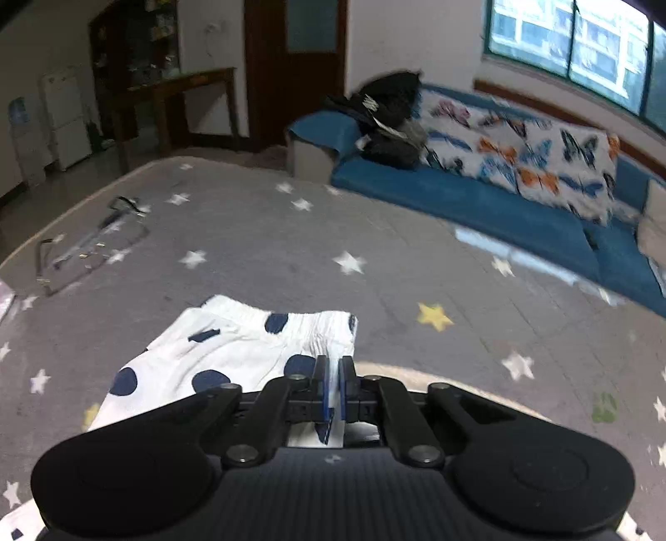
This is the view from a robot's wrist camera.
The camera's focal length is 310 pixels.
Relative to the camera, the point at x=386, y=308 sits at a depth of 222 millimetres.
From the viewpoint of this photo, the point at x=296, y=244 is 275 millimetres away.
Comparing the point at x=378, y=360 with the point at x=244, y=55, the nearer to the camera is the point at x=378, y=360.
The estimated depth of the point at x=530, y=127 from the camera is 1152 millimetres.
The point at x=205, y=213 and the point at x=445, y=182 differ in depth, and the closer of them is the point at x=205, y=213.
